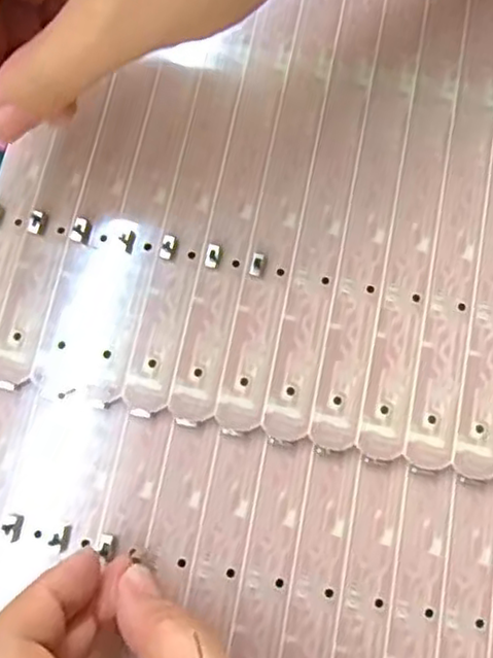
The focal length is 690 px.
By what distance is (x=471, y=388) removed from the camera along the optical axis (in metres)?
0.251

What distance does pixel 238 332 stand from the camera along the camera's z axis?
25.7 cm

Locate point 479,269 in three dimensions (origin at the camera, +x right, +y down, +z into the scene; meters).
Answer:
(0.088, -0.023, 0.257)

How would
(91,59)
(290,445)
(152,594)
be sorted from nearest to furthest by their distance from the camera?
(91,59) → (152,594) → (290,445)

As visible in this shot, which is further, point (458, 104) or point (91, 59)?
point (458, 104)

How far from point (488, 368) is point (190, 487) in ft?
0.380

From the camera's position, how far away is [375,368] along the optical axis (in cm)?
25.4

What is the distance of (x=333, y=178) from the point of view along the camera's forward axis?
264 millimetres

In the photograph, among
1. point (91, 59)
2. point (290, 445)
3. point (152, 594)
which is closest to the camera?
point (91, 59)

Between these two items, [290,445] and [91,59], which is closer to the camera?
[91,59]

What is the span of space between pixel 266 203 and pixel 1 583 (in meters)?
0.164

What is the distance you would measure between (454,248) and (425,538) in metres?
0.105

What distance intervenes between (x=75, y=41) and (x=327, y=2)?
0.131 metres

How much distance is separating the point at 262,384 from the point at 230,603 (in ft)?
0.244

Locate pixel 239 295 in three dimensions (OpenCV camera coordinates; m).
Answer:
(-0.002, -0.014, 0.259)

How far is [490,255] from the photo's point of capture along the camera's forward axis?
10.11 inches

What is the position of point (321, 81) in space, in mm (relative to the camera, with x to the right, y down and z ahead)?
(31, -101, 270)

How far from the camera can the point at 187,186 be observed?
0.875ft

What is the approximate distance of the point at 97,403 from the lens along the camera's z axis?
25.8 centimetres

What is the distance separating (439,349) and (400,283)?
28mm

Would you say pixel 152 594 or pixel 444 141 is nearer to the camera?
pixel 152 594

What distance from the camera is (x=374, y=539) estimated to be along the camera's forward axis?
9.83 inches

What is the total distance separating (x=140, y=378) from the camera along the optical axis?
258 millimetres
